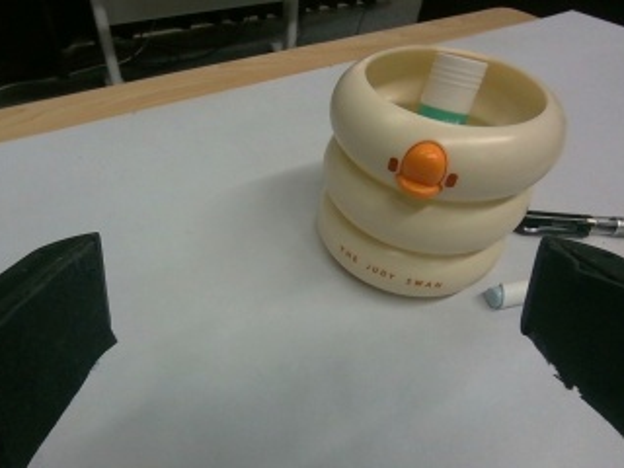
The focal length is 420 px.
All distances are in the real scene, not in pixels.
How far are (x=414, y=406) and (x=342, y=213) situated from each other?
93 mm

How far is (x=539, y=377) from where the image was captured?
20.5 cm

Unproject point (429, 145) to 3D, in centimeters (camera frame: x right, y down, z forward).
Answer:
(4.4, -3.3, 16.2)

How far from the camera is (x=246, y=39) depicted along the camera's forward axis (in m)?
1.998

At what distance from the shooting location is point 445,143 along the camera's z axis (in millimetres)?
163

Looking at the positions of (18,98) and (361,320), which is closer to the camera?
(361,320)

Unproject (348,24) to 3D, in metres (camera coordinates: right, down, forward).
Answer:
(0.185, -1.103, 2.245)

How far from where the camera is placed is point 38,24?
137.2cm

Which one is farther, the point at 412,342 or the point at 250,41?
the point at 250,41

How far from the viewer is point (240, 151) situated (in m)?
0.312

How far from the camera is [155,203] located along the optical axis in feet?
0.866

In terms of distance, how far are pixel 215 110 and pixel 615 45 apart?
48.0 cm

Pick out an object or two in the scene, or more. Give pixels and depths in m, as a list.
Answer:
- white pen (509, 295): 0.224 m
- black pen (607, 227): 0.276 m

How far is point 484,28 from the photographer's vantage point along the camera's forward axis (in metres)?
0.591

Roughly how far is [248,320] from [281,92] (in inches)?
9.46

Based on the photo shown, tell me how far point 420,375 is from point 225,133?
22.6cm

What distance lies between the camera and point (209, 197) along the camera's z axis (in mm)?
272

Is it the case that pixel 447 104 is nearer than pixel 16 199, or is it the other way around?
pixel 447 104
